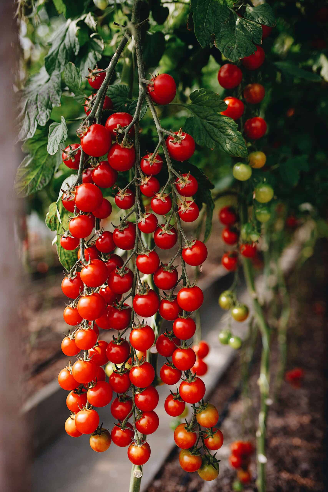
Given the cherry tomato @ x=162, y=89 and the green leaf @ x=200, y=192, the farther one from the lens is the green leaf.
The distance separating the green leaf @ x=200, y=192 and the cherry tomato @ x=162, y=89 is roughly 10.8 cm.
The real width of the cherry tomato @ x=162, y=89 is roughly 2.5 cm.
